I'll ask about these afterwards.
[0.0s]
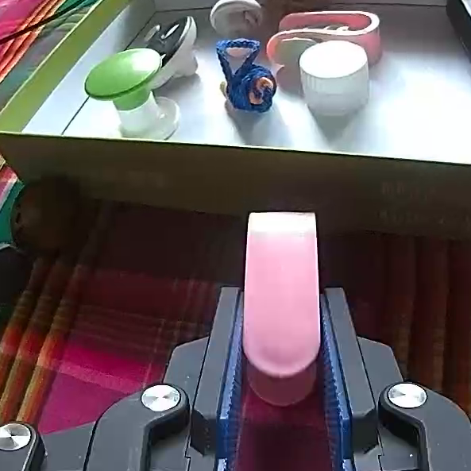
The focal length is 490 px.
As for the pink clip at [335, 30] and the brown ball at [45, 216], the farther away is the pink clip.
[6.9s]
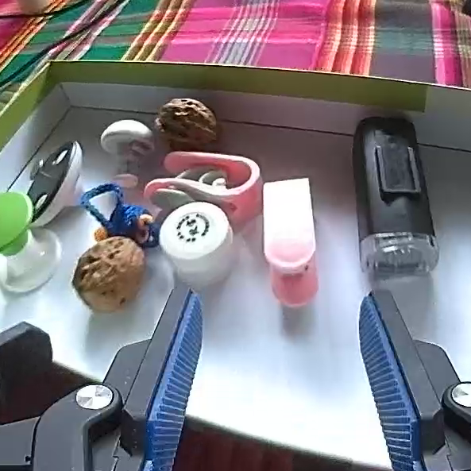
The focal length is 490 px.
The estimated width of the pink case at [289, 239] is 1.7 centimetres.
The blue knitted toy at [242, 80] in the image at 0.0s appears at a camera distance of 19.1 centimetres.
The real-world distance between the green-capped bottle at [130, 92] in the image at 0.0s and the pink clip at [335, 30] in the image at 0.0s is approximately 9.0 centimetres.
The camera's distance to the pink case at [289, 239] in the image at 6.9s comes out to 16.4 centimetres.
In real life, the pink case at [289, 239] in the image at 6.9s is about 4.8 centimetres long.
